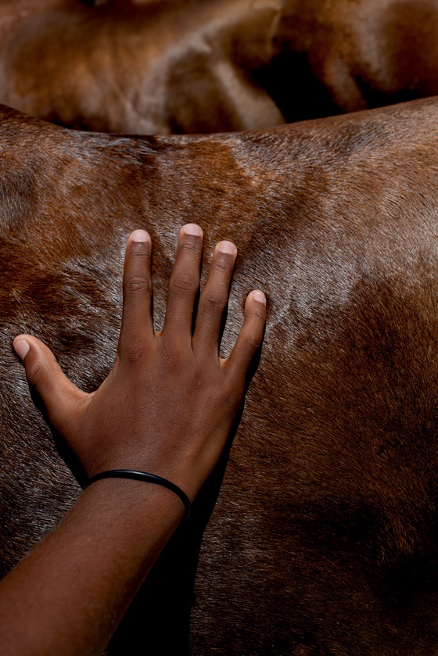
How long is the black bracelet at (146, 480), measured along its longest visible side? Measure in metres.
about 0.07 m

Looking at this photo, what's the depth of the black bracelet at (146, 480)? Measure in metres.
about 0.62 m

